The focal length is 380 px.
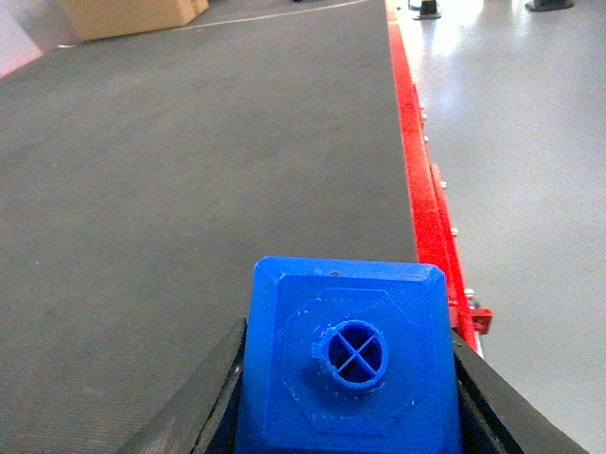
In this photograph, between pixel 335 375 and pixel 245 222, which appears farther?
pixel 245 222

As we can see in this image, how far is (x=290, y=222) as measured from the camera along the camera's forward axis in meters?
0.454

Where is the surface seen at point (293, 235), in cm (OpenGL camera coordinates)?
(-2.2, 0.2, -43.7)

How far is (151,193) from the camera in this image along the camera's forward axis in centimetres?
55.3

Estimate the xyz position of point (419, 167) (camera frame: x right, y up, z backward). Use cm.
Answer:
(14.0, 9.0, -49.9)

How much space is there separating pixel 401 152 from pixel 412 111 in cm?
12.9

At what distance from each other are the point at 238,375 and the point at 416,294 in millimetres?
40

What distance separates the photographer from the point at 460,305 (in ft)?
1.081

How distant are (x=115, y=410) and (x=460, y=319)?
11.57 inches

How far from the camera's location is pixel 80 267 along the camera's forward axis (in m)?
0.453

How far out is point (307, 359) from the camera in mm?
74

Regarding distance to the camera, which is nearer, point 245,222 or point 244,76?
point 245,222

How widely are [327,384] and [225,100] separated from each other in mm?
792

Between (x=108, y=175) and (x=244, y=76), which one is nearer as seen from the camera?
(x=108, y=175)

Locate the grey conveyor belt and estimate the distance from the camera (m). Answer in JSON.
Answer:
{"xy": [189, 170], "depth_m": 0.587}

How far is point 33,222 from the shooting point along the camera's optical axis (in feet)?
1.790

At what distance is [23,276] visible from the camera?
0.457 metres

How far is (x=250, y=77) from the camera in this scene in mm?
860
